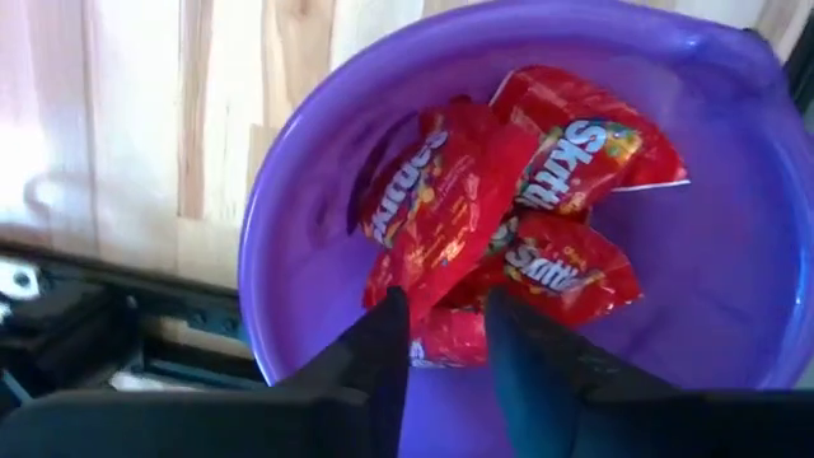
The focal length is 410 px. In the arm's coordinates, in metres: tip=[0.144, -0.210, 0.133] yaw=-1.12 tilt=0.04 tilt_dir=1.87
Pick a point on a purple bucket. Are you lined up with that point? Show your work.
Purple bucket: at (305, 191)
Where the gripper would land: (446, 278)
Gap right in the picture ≈ -0.044 m
Gap up in the picture ≈ 0.024 m
Picture right, in the arm's axes = (cos(yaw), sin(yaw)) = (cos(-1.12), sin(-1.12)) = (0.436, -0.900)
Picture up, in the arm's axes = (-sin(yaw), cos(yaw)) = (0.900, 0.436)
Move = gap right × picture right + gap up × picture up = -0.044 × (0.436, -0.900) + 0.024 × (0.900, 0.436) = (0.002, 0.050) m
Goal = tip + move = (0.144, -0.210) + (0.002, 0.050) = (0.146, -0.160) m
Length of the move = √(0.002² + 0.050²) = 0.050 m
Lined up (within 0.02 m)? 0.050 ≥ 0.02, so no
